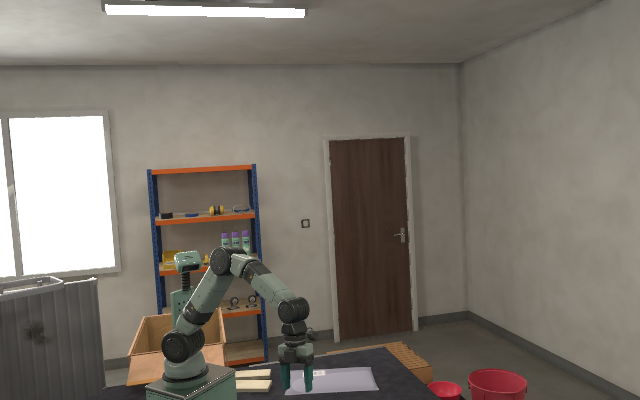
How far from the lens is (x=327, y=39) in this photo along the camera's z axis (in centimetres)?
390.8

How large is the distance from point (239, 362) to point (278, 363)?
1954 millimetres

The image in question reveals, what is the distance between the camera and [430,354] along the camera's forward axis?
4.410m

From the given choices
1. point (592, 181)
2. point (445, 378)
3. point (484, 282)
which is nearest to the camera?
point (592, 181)

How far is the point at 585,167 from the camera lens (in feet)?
11.680

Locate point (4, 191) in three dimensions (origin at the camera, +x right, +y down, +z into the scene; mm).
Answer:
(-2703, -73, 4192)

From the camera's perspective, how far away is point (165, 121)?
4.484m

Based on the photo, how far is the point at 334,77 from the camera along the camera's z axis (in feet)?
15.874

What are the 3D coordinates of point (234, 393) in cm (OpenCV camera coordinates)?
(-32.2, 72.8, 184.1)

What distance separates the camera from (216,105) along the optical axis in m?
4.584

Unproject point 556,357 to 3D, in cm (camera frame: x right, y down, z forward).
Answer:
(192.7, 128.3, 398.6)

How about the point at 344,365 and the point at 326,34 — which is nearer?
the point at 344,365

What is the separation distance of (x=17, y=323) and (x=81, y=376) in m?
0.349

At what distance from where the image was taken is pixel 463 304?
5.300 meters

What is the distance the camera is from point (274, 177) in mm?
4746

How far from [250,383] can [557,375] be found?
277.4 cm

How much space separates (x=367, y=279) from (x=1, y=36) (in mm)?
3629

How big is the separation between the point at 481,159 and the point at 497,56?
0.989 metres

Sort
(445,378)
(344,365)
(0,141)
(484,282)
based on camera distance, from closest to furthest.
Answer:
1. (344,365)
2. (445,378)
3. (0,141)
4. (484,282)

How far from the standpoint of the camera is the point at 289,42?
3.935m

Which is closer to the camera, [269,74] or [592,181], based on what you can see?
[592,181]

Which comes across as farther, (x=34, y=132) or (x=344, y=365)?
(x=34, y=132)

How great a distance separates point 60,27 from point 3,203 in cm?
181.6
